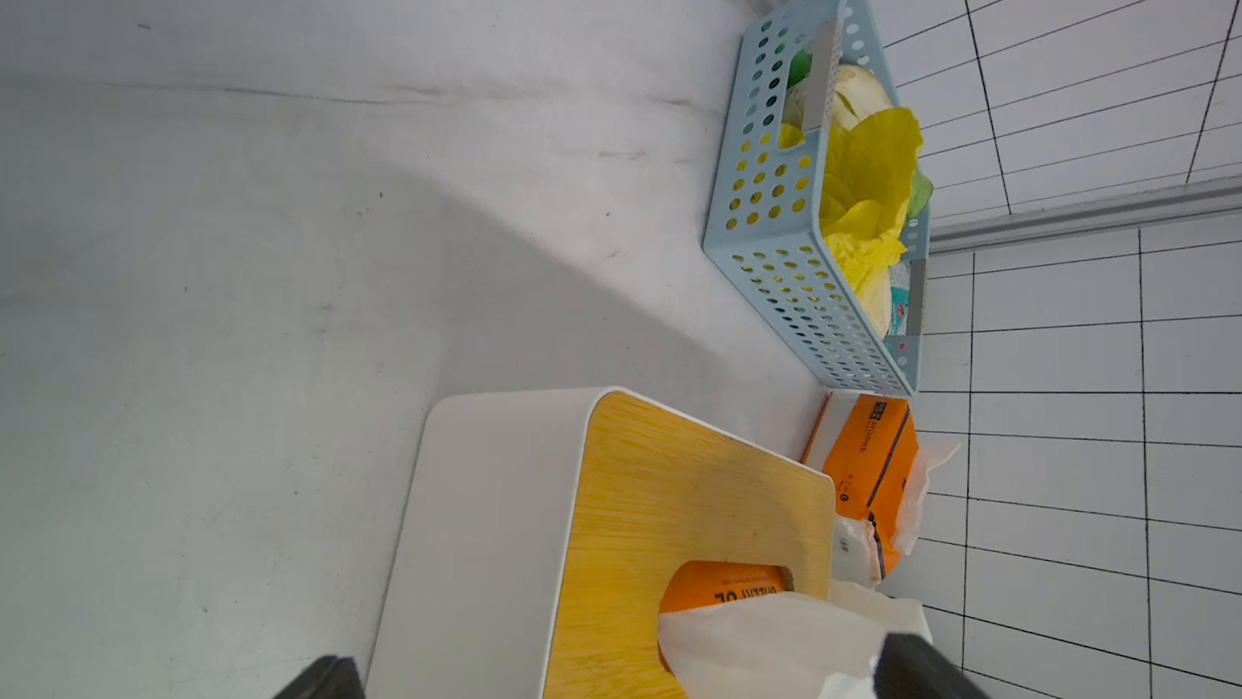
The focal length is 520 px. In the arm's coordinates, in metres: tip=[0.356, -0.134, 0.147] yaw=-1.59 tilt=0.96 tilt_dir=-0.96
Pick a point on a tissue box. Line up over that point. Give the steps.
Tissue box: pixel (576, 490)
Where the gripper would land: (305, 544)
Gap right in the picture: about 0.036 m
Gap up in the picture: about 0.023 m
Picture right, in the arm's axes = (cos(yaw), sin(yaw)) = (cos(-1.59), sin(-1.59)) = (-0.019, -1.000)
Picture up, in the arm's axes = (-sin(yaw), cos(yaw)) = (1.000, -0.019)
Move = gap right * picture right + gap up * picture up = 0.036 * (-0.019, -1.000) + 0.023 * (1.000, -0.019) = (0.022, -0.036) m
Target = tip + move = (0.356, -0.134) + (0.022, -0.036) = (0.378, -0.170) m
Length of the move = sqrt(0.022^2 + (-0.036)^2) = 0.042 m
Lined up before moving (within 0.02 m)? 0.042 >= 0.02, so no
